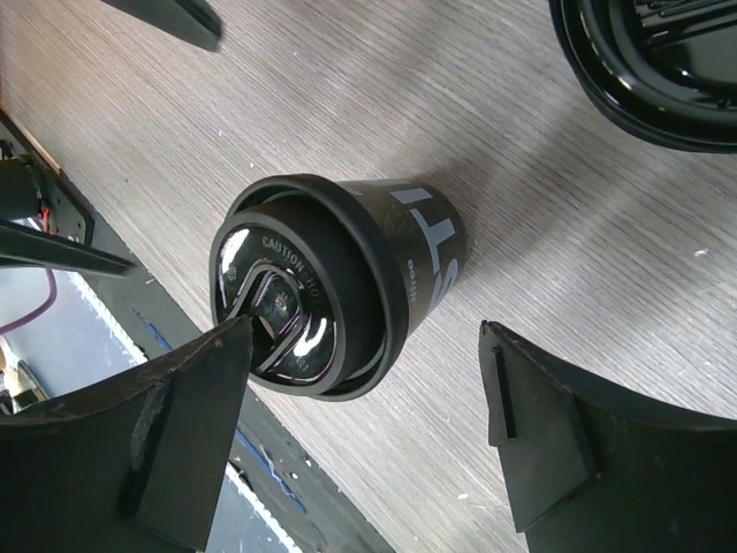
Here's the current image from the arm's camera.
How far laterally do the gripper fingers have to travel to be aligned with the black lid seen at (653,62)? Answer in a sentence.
Centering the tool tip on the black lid seen at (653,62) calls for a sideways translation of 0.071 m to the right.
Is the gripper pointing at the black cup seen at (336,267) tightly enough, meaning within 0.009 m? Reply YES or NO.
NO
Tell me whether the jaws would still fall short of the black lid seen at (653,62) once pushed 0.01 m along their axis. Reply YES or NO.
YES
